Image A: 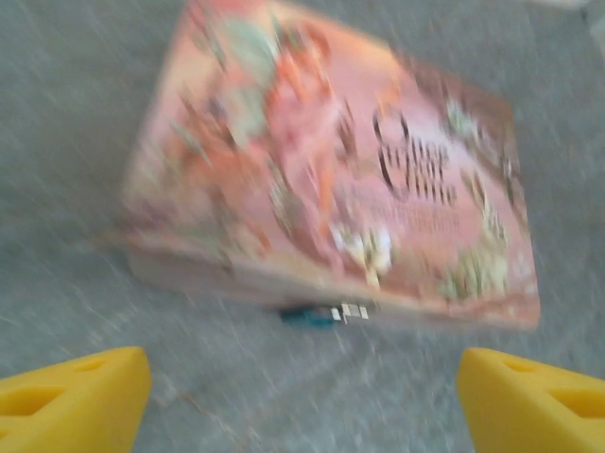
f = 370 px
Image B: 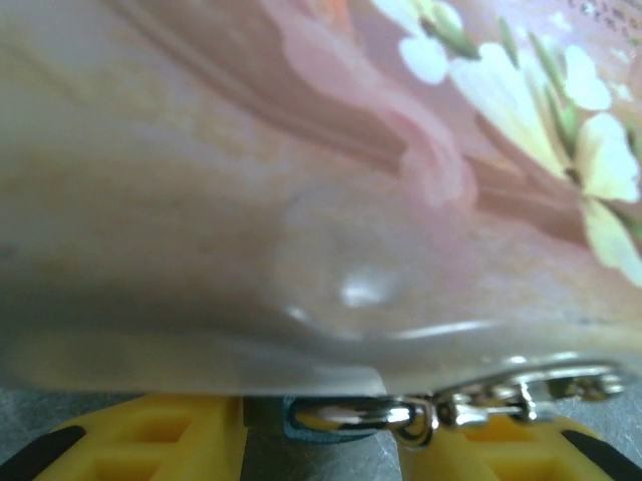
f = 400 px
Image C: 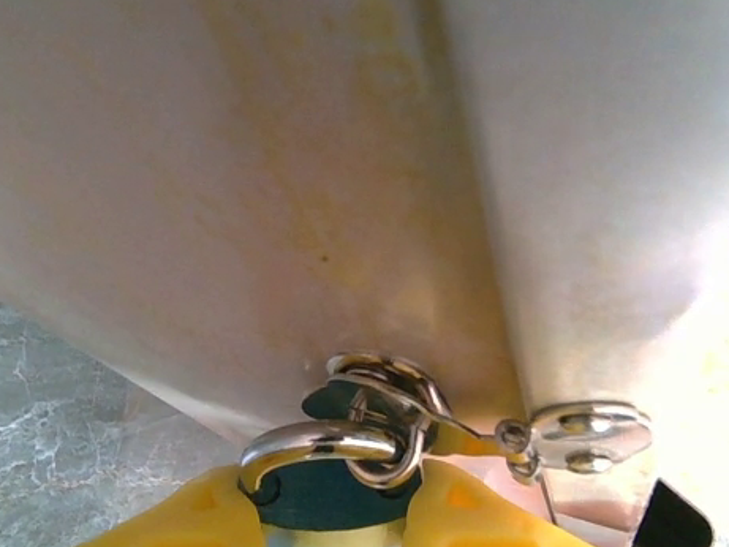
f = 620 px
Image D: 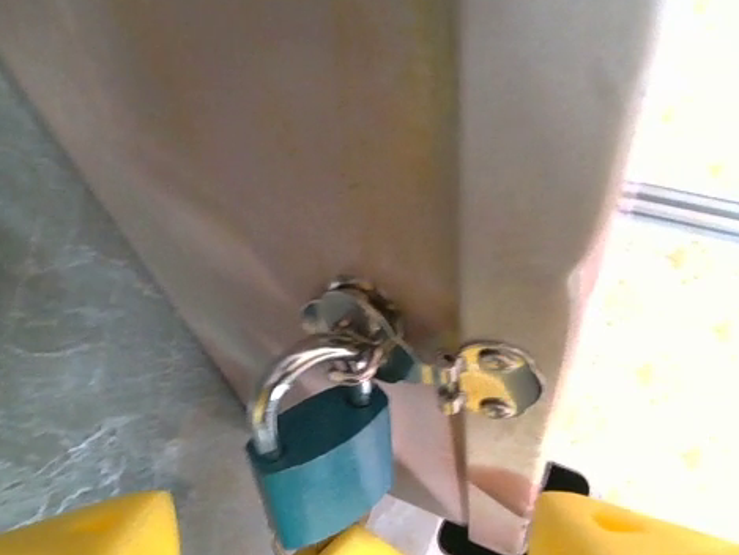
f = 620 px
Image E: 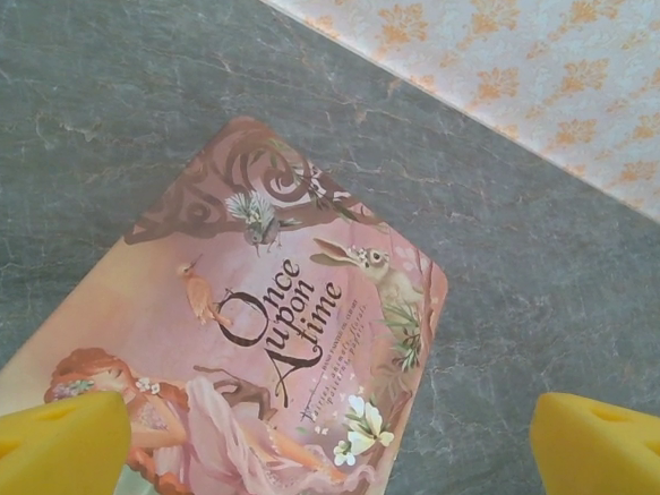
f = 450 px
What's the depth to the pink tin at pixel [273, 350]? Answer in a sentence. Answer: The z-distance from the camera to the pink tin at pixel [273, 350] is 22.4 centimeters.
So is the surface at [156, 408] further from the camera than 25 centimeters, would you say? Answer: no
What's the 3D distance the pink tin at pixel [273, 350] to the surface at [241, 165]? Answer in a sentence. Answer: The Euclidean distance from the pink tin at pixel [273, 350] to the surface at [241, 165] measures 10.5 centimeters.
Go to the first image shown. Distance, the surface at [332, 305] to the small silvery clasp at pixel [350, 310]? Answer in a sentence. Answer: The surface at [332, 305] and the small silvery clasp at pixel [350, 310] sit about 1.0 centimeters from each other.
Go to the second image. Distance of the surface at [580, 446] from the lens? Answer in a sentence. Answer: The camera sees the surface at [580, 446] at a depth of 5.9 centimeters.
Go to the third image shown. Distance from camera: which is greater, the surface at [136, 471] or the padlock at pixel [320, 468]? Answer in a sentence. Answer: Of the surface at [136, 471] and the padlock at pixel [320, 468], the one farther from the camera is the surface at [136, 471].
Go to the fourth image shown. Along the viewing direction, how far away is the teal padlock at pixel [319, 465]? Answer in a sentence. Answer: Looking through the camera, the teal padlock at pixel [319, 465] is about 10.2 centimeters away.
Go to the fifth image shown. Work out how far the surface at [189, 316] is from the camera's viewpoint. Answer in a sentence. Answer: Measured from the camera, the surface at [189, 316] is 21.0 centimeters away.
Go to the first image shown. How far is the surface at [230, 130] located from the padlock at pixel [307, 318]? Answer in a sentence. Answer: Taking depth into account, the surface at [230, 130] and the padlock at pixel [307, 318] are 12.2 centimeters apart.
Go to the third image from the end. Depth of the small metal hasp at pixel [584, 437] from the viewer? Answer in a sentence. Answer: The scene depth at the small metal hasp at pixel [584, 437] is 8.6 centimeters.
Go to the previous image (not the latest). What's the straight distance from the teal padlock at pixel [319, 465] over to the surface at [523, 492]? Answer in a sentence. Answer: Going straight from the teal padlock at pixel [319, 465] to the surface at [523, 492] covers 5.4 centimeters.
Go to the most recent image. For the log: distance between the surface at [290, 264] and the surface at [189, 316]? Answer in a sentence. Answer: The estimated distance from the surface at [189, 316] to the surface at [290, 264] is 6.2 centimeters.
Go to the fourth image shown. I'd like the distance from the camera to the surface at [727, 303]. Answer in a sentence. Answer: Along the camera's viewing axis, the surface at [727, 303] is 68.7 centimeters out.
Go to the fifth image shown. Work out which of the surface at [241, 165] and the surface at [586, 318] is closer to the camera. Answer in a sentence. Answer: The nearer to the camera, of the surface at [241, 165] and the surface at [586, 318], is the surface at [241, 165].
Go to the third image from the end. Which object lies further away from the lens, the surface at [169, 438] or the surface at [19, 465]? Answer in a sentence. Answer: Given the surface at [169, 438] and the surface at [19, 465], the farther one from the lens is the surface at [169, 438].
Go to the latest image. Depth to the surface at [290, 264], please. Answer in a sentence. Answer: The surface at [290, 264] has a depth from the camera of 24.6 centimeters.
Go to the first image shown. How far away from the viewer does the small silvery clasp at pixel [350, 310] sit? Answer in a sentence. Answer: Along the camera's viewing axis, the small silvery clasp at pixel [350, 310] is 20.0 centimeters out.
